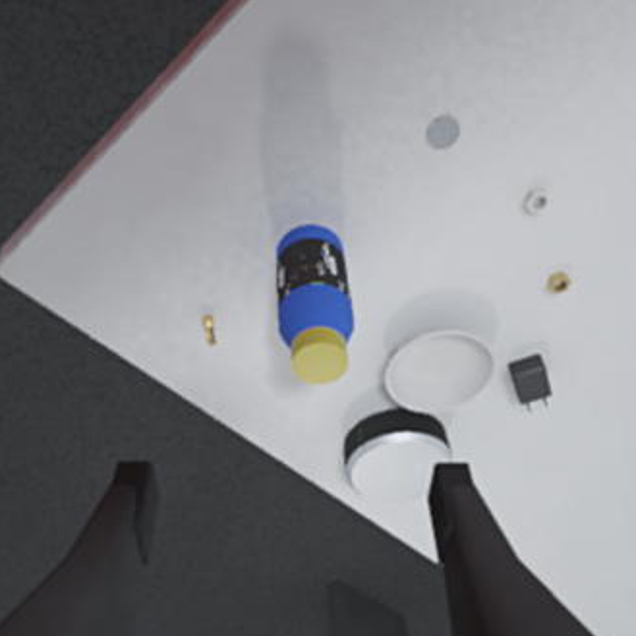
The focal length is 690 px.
1. checking depth order, the bolt at pixel (209,329) or the bottle at pixel (314,302) nearer the camera?
bottle
2. What's the z-distance of the surface at (580,505) from the camera (mm)? Number only.
631
3. Is the nut at pixel (538,194) less than 500 mm out from the lens?
yes
4. Work out how far the coin at pixel (443,132) is from the camera's viewpoint. Give it in mm. Number only.
394
